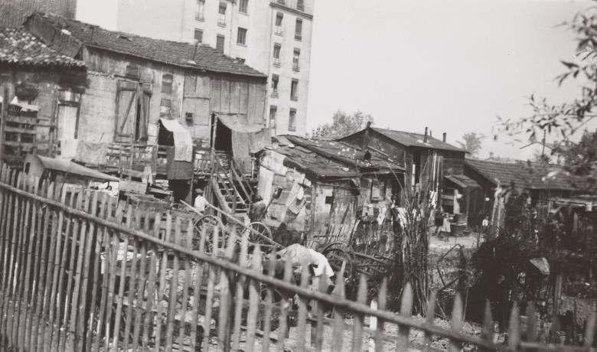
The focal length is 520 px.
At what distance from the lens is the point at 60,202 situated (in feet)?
15.2

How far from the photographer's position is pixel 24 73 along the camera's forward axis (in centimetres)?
2070

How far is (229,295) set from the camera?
3.22 metres

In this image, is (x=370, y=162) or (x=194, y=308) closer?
(x=194, y=308)

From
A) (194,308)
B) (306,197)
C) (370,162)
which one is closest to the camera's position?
(194,308)

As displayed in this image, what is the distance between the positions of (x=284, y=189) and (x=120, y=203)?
69.5 ft

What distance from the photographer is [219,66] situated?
27844mm

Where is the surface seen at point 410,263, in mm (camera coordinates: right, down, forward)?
(2236, 1748, 10289)

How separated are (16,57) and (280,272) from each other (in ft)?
58.3

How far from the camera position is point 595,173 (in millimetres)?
3104

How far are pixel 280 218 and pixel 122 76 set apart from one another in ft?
32.0

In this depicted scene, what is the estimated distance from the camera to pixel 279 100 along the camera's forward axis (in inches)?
1897

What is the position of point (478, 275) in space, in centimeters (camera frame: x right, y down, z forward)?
(409, 226, 1170)

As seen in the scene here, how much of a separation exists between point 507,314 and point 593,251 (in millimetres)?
4677

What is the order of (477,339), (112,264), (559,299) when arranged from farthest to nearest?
(559,299)
(112,264)
(477,339)

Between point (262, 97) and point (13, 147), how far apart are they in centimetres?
1436

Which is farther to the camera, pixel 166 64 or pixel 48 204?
pixel 166 64

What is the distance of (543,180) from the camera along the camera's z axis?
10.7ft

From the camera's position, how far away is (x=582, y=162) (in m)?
3.22

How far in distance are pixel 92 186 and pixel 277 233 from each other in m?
6.54

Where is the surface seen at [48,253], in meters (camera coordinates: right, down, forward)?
(-2.49, 0.77, 5.13)

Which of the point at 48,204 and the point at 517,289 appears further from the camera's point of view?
the point at 517,289

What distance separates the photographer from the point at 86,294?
4402 mm
